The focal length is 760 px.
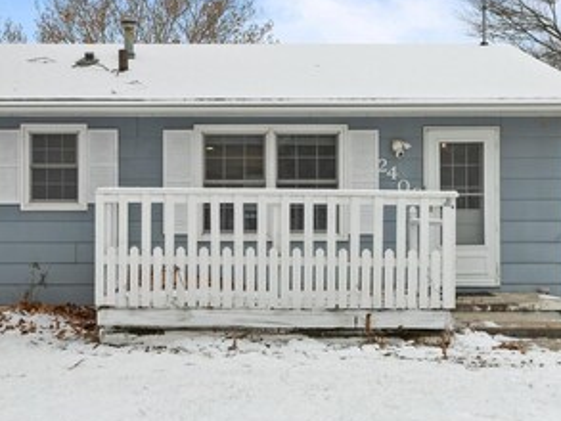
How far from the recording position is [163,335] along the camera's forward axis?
7.69m

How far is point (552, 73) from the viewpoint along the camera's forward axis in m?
10.8

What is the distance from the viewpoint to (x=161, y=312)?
7636 mm

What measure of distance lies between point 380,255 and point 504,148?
3.07m

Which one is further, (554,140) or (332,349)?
(554,140)

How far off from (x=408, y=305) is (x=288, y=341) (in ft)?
4.19

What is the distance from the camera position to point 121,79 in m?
10.2

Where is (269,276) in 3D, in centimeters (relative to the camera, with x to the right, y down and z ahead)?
(-13, 69, 801)

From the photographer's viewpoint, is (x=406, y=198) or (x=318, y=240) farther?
(x=318, y=240)

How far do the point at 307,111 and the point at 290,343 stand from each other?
3.21 m

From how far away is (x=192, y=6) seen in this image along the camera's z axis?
83.4 feet

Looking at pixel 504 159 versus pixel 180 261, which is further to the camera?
pixel 504 159

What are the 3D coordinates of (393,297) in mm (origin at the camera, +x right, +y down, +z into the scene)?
(1133, 883, 7840)

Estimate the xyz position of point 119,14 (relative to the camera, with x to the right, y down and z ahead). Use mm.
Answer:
(-5405, -6593, 25138)

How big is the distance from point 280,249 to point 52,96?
12.1 feet

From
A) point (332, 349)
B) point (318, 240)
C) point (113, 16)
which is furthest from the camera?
point (113, 16)

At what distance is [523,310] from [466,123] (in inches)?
97.6

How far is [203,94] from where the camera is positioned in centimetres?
960

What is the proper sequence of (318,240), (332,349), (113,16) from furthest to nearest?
(113,16) > (318,240) > (332,349)

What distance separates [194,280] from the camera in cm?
763

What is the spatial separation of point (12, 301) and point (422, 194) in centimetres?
526

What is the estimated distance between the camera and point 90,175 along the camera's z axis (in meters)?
9.51

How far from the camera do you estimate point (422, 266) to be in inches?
308
